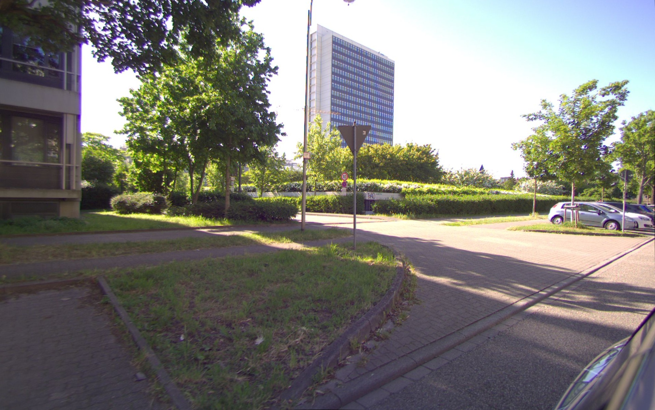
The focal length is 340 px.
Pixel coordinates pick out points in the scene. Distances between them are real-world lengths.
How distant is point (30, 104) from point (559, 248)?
63.0ft

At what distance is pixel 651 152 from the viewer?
2706 centimetres

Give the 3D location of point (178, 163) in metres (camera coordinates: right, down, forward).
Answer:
(-8.60, -2.13, 20.12)

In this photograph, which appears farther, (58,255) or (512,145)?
(512,145)

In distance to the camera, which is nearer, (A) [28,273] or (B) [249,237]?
(A) [28,273]

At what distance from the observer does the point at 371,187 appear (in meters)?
26.3

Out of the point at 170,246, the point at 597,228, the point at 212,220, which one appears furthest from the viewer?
the point at 597,228

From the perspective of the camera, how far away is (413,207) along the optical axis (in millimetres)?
21307

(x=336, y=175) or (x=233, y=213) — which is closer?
(x=233, y=213)

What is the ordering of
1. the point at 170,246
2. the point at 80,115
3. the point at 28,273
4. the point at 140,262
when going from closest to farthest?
the point at 28,273, the point at 140,262, the point at 170,246, the point at 80,115

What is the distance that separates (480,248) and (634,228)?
1648 cm

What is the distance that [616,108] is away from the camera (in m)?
15.7

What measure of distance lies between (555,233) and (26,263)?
17.5 metres

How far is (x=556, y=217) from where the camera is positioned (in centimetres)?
2023

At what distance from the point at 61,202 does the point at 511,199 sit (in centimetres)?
3273

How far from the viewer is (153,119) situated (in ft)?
64.6

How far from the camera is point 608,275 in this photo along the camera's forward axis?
24.1 ft

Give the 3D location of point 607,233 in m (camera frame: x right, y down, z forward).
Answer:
(13.13, 1.46, 15.66)

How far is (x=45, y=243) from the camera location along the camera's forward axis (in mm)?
7790

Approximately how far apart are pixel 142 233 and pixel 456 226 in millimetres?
13056

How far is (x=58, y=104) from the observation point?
1318 cm

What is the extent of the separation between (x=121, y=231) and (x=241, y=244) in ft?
14.4

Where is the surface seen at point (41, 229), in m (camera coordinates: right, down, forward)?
(-7.90, 0.77, 9.51)
